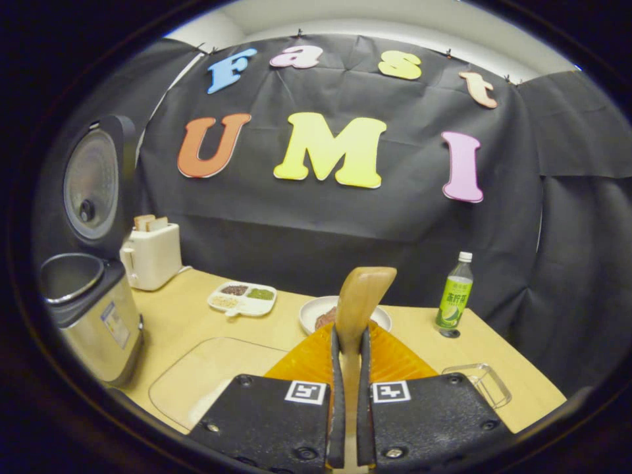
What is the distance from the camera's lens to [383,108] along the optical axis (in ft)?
2.098

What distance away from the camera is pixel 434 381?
0.054 m

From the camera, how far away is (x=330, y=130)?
673 millimetres

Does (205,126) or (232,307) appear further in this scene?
(205,126)

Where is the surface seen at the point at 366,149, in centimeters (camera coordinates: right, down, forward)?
(16.4, -34.6, 66.0)

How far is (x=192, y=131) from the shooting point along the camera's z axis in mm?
686

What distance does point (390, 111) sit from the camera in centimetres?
63.6

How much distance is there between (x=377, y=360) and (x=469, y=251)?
0.729 m

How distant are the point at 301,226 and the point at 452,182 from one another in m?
0.552

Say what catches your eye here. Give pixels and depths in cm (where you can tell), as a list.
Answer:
- green bottle (454, 295): 37.4 cm
- small clear container (485, 382)
- wooden spoon (363, 295): 11.5 cm
- white plate (319, 309): 47.3 cm
- wooden table (175, 315)
- white toaster (153, 253)

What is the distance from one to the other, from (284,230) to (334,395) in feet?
2.110

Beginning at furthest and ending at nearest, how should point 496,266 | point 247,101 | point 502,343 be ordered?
point 247,101 → point 496,266 → point 502,343

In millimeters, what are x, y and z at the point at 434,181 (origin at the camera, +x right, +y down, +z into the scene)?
(397, -222, 617)

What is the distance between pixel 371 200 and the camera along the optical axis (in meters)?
0.657

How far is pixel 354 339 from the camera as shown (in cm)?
11.5

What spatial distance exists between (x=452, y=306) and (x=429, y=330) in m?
0.088

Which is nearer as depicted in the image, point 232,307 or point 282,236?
point 232,307

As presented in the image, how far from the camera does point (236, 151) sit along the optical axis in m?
0.684
